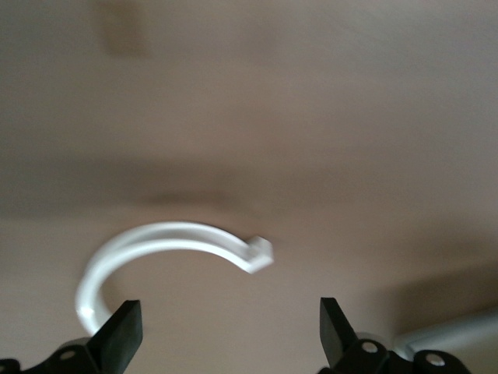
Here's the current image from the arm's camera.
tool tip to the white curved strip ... 10 cm
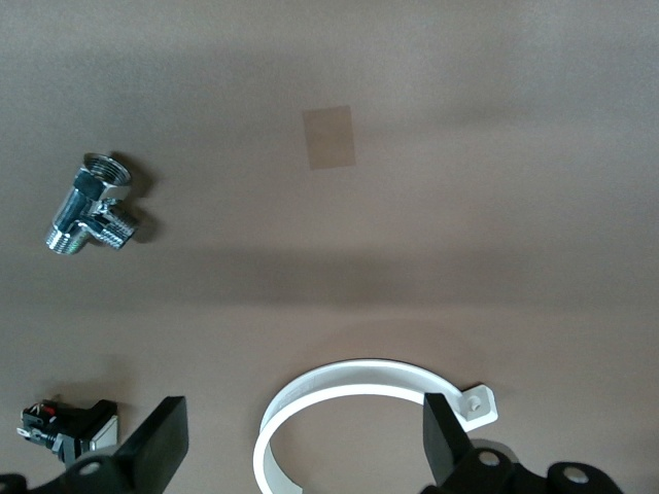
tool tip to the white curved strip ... 9 cm
